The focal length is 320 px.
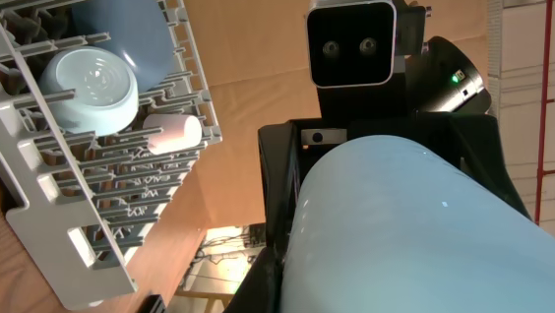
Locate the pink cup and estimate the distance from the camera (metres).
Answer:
(171, 132), 0.563 metres

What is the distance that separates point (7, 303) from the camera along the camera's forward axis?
0.35 m

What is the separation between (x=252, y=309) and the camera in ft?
0.20

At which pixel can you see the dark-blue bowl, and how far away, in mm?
(127, 21), 470 mm

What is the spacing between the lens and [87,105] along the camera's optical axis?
15.03 inches

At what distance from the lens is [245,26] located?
0.75m

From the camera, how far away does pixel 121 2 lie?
1.521 feet

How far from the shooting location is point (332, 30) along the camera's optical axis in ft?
0.49

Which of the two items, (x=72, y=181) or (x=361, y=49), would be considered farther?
(x=72, y=181)

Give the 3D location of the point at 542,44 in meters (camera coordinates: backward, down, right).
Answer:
(-2.688, -0.981, 2.330)

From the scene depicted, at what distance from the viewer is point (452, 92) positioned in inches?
8.82

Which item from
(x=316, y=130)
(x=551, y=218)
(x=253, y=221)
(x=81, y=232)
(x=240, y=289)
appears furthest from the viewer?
(x=551, y=218)

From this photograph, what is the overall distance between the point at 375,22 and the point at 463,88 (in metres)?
0.12

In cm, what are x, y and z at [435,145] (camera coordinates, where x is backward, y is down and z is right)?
(-16.0, -0.6, 8.0)

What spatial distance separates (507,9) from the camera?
8.606ft

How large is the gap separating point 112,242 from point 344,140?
32.0 centimetres

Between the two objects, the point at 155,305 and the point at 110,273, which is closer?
the point at 110,273

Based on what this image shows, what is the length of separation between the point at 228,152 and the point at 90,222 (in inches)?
20.35

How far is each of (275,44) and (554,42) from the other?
316.5cm

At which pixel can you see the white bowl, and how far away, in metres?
(93,89), 0.393 metres
